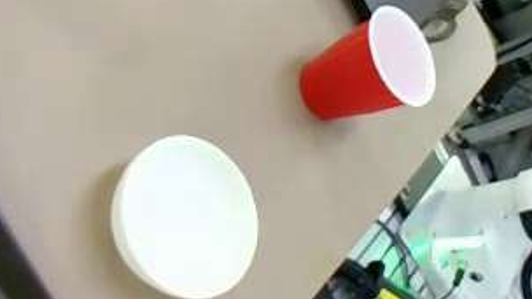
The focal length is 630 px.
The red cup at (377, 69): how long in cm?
I make the red cup at (377, 69) about 12.4 centimetres.

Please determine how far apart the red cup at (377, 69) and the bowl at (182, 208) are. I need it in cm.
~21.0 centimetres

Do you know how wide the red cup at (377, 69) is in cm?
7.8 centimetres

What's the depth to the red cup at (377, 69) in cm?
I'd say 54.2 centimetres.

